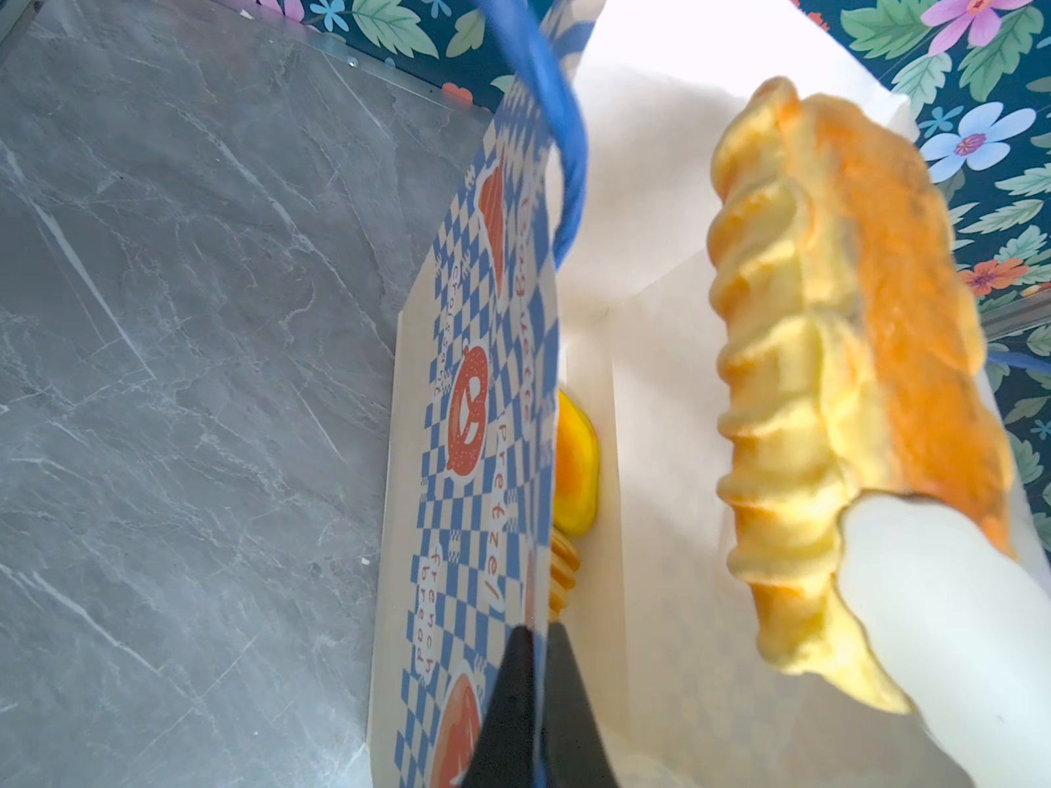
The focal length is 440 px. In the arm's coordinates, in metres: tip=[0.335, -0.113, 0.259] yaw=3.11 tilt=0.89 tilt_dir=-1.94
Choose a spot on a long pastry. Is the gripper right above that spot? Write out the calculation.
Long pastry: at (850, 362)
Going straight down, the gripper lands at: (407, 597)
Error right in the image ≈ 0.050 m
Error up in the image ≈ 0.052 m
Image right, in the arm's axes = (cos(yaw), sin(yaw)) = (cos(3.11), sin(3.11)) = (-1.000, 0.032)
Image up, in the arm's axes = (-sin(yaw), cos(yaw)) = (-0.032, -1.000)
Move = error right × image right + error up × image up = 0.050 × (-1.000, 0.032) + 0.052 × (-0.032, -1.000) = (-0.052, -0.050) m
Goal = tip + move = (0.335, -0.113) + (-0.052, -0.050) = (0.283, -0.163) m
Length of the move = √((-0.052)² + (-0.050)²) = 0.072 m
Lined up (within 0.02 m)? 0.072 ≥ 0.02, so no
